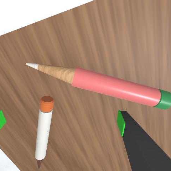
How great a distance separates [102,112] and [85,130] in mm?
29

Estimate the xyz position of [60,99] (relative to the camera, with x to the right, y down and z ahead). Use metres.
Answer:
(-0.023, 0.013, 0.103)

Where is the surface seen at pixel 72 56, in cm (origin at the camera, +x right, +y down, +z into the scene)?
(-1.0, -2.2, 8.6)

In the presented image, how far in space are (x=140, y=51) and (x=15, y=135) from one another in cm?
14.8

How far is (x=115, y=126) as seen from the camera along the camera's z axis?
11.6cm

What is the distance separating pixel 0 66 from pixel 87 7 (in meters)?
0.080

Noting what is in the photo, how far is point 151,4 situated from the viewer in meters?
0.071

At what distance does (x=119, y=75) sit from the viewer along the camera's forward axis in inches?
3.62

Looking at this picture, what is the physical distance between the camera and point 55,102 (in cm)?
10.5

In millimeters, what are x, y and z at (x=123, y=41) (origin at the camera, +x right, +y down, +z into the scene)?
(27, -31, 81)

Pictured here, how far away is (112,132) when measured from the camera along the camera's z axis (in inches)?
4.69

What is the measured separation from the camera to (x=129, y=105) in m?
0.104

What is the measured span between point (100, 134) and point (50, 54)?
9.4 centimetres

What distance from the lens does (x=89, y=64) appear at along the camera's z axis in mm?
89

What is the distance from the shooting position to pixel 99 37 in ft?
0.263

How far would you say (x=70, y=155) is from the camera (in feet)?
0.449

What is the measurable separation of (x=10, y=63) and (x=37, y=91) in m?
0.031

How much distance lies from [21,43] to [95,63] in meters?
0.056
